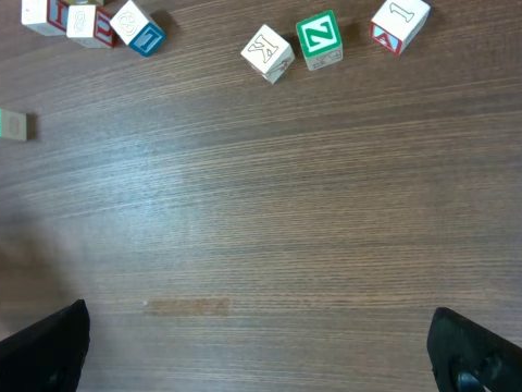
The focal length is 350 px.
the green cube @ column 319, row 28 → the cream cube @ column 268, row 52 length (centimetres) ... 4.3
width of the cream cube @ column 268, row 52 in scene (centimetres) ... 3.8
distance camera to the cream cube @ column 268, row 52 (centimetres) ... 28.0
